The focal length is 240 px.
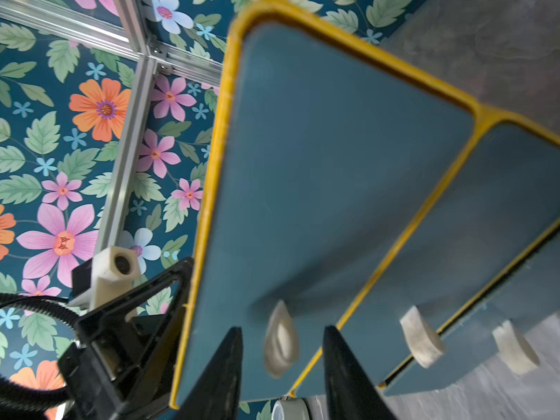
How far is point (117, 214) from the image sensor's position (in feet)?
1.442

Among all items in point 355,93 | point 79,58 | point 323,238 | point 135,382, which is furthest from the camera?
point 79,58

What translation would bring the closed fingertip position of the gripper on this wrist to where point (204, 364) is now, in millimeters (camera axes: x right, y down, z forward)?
(-36, 22, 21)

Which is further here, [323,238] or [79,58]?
[79,58]

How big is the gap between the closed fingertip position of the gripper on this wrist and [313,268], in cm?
3.0

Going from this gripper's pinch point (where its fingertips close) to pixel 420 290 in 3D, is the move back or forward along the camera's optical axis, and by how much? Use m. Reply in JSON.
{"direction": "forward", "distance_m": 0.024}

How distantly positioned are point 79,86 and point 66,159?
0.137 meters

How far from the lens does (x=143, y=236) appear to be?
483mm

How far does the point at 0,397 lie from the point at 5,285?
412mm

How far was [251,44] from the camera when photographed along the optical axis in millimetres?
50

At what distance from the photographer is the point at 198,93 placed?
52.6 centimetres

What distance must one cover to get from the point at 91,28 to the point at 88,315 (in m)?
0.530

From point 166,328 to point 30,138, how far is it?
0.514 meters

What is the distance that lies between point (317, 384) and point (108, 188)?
467 mm

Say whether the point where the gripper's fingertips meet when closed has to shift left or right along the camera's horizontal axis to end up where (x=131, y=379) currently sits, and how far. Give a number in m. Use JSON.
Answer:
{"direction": "left", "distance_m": 0.085}

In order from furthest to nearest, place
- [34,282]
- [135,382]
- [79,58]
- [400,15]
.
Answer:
[79,58], [34,282], [400,15], [135,382]

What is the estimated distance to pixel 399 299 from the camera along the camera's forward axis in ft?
0.396

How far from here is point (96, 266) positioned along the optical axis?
0.670 ft

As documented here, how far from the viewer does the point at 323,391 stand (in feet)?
0.556

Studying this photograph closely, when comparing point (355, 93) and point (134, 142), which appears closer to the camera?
point (355, 93)

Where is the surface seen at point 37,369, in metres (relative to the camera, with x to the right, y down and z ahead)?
(-0.432, 0.263, 0.416)

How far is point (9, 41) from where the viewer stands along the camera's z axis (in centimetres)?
41.4

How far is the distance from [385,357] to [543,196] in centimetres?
11.8

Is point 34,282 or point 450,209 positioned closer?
point 450,209

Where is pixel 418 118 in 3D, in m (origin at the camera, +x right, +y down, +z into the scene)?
(0.038, -0.024, 0.065)

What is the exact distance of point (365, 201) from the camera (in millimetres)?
81

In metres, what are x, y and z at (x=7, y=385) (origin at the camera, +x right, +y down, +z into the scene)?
(-0.168, 0.100, 0.145)
